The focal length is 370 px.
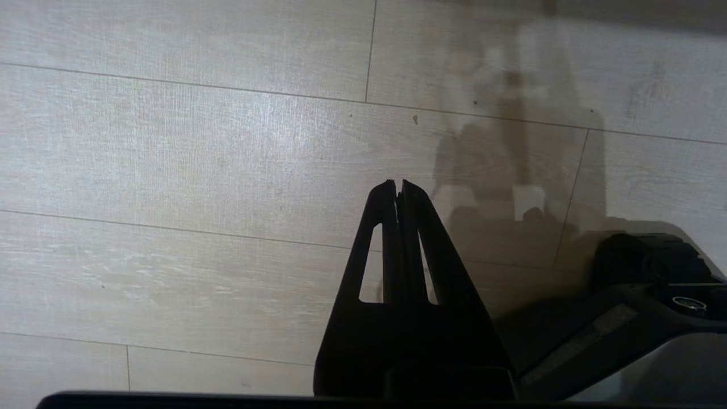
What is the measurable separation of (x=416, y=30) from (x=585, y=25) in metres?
0.201

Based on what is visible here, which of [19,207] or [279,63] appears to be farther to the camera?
[19,207]

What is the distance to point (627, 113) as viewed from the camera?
18.20 inches

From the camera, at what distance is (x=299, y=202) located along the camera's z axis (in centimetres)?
49.8

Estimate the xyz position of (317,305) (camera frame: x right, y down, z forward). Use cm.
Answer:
(-6.9, 14.2, 53.4)

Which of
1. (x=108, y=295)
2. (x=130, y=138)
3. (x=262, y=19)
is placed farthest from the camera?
(x=108, y=295)

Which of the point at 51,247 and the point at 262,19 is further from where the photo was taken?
the point at 51,247

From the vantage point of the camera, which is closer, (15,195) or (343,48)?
(343,48)

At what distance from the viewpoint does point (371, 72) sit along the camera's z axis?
1.498 feet

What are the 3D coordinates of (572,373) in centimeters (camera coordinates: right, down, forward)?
(16.9, 13.6, 29.9)

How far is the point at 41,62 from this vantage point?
45.9 centimetres

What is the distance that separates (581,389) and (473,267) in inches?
9.52

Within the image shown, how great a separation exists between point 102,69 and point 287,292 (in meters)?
0.374

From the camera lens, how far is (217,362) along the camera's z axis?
563 millimetres

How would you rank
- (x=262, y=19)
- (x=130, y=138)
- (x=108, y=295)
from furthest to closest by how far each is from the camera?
1. (x=108, y=295)
2. (x=130, y=138)
3. (x=262, y=19)

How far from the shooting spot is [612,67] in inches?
17.67

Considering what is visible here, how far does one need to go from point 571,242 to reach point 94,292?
68.9 cm

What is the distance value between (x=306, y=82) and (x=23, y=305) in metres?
0.542

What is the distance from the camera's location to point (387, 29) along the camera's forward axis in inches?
17.48

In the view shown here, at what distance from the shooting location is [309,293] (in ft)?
1.741

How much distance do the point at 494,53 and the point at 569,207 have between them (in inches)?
8.90

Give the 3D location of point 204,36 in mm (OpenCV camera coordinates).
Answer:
(-197, -209, 449)

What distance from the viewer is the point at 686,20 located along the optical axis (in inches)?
17.06
